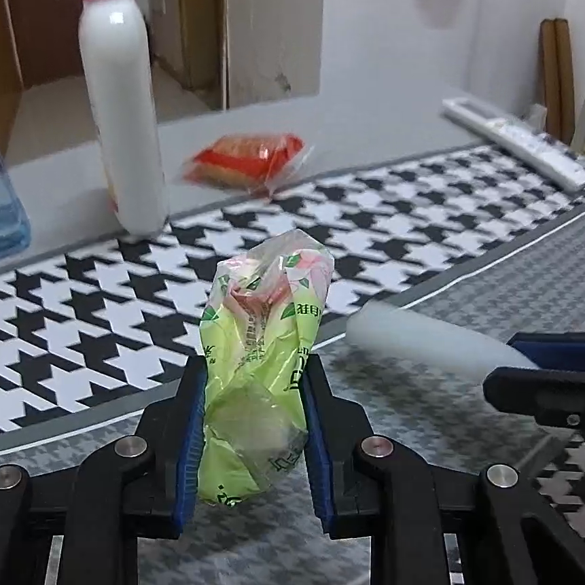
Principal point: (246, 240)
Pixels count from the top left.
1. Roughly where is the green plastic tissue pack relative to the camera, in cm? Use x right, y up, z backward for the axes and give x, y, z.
0.3, -2.0, -11.4
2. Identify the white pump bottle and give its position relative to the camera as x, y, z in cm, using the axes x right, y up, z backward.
-7.0, 7.7, -20.6
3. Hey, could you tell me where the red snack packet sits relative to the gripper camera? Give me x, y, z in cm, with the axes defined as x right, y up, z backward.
-0.4, 7.2, -29.4
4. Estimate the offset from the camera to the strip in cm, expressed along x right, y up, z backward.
6.5, -3.1, -15.1
